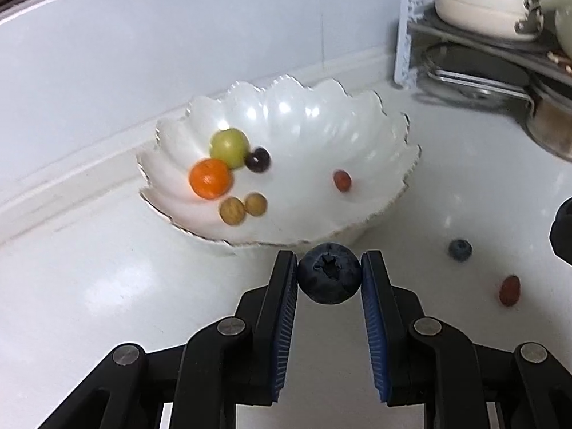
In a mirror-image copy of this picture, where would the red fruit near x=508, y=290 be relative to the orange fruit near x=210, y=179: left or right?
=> left
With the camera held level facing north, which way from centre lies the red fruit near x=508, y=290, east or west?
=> east
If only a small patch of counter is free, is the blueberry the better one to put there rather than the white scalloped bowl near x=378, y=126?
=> yes
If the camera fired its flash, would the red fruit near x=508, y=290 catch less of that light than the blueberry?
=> yes
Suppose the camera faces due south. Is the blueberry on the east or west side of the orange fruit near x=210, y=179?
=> west
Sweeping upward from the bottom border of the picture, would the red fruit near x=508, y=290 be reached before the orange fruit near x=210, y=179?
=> yes
